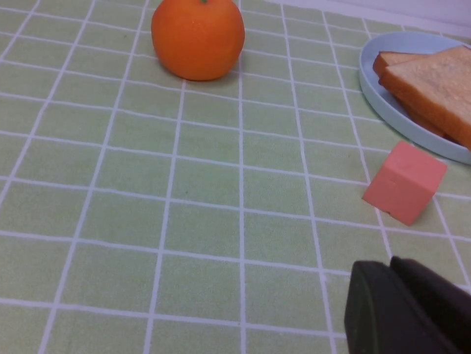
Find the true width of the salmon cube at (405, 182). 0.036 meters
